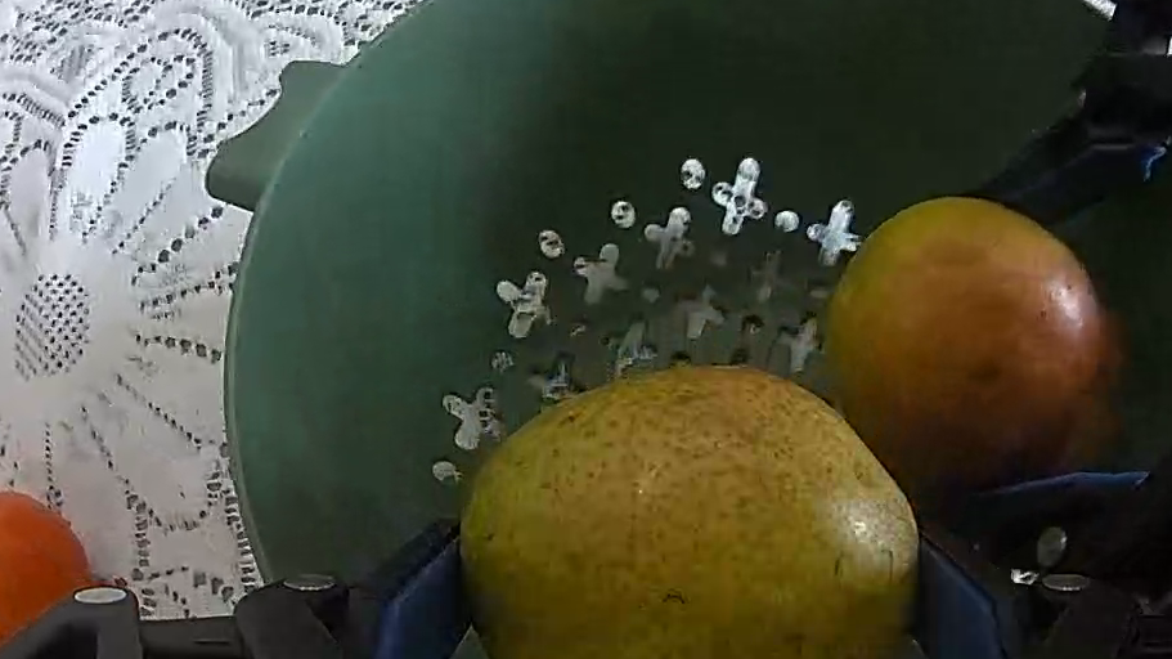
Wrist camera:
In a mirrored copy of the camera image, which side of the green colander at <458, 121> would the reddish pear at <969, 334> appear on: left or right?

left

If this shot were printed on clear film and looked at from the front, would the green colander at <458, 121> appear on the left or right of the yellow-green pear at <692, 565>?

left

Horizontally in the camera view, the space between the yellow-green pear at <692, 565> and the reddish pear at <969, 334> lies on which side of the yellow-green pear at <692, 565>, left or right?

right

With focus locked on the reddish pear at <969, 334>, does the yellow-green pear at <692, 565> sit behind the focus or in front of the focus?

in front of the focus

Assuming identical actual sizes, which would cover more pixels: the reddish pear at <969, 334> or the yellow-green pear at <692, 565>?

the yellow-green pear

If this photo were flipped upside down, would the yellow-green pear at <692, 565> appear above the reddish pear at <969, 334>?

yes

